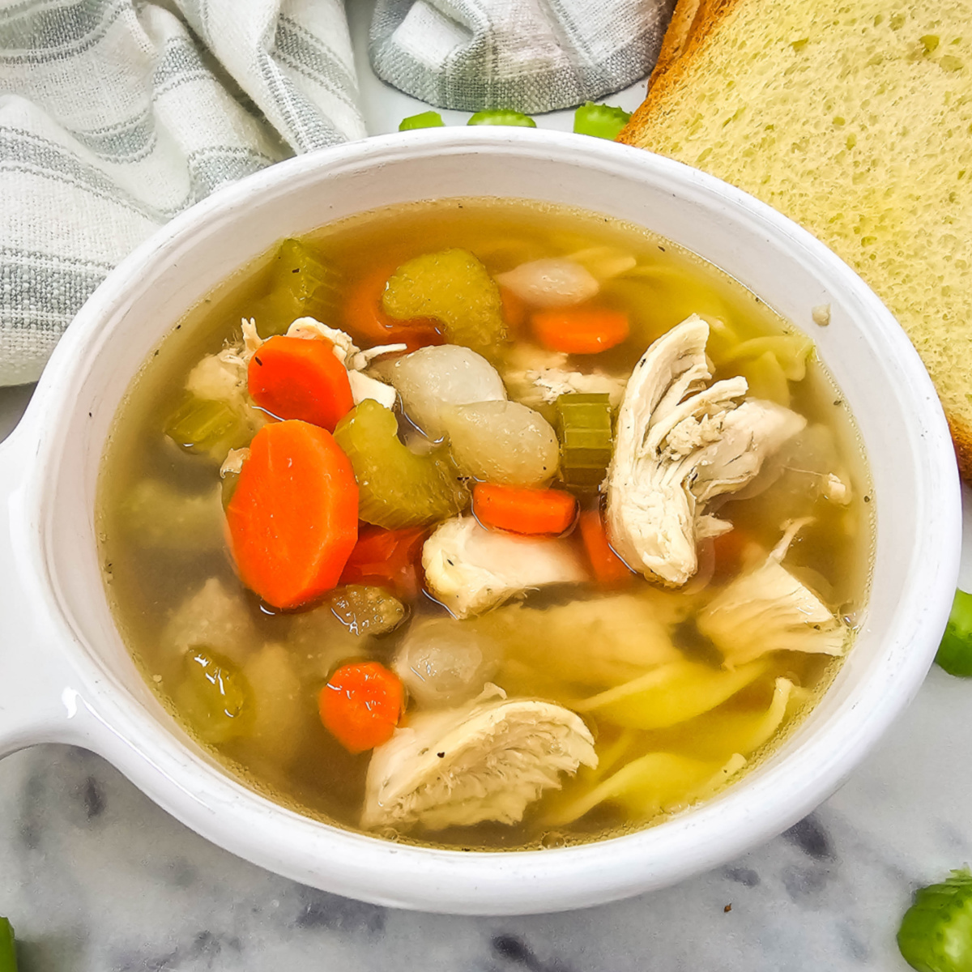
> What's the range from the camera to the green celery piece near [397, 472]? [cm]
18.4 cm
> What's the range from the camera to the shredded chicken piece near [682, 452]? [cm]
19.4 cm
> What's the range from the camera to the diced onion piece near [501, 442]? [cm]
19.1 cm
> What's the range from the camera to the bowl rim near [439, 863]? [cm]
14.9 cm
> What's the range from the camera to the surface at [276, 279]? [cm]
20.6 cm
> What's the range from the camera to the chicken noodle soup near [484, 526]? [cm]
19.3 cm
